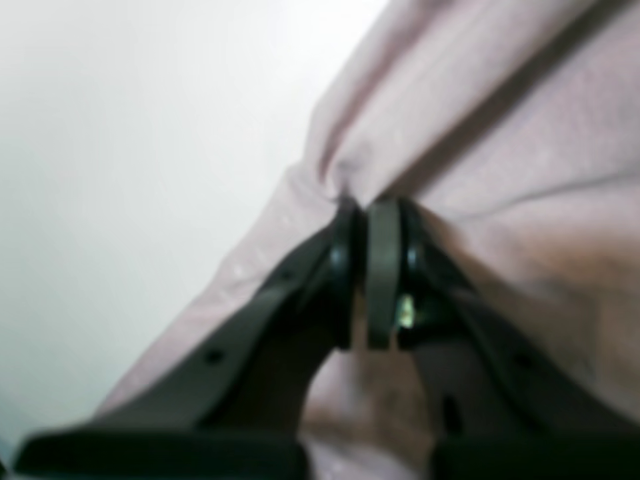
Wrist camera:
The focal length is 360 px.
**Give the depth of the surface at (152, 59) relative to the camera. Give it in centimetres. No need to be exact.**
Approx. 14 centimetres.

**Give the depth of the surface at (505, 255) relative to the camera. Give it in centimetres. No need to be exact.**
Approx. 11 centimetres.

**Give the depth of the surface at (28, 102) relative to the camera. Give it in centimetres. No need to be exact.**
Approx. 17 centimetres.

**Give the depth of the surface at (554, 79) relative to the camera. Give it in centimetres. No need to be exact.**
Approx. 9 centimetres.

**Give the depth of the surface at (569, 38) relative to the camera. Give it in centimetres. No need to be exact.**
Approx. 9 centimetres.

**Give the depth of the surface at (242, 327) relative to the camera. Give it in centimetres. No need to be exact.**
Approx. 7 centimetres.

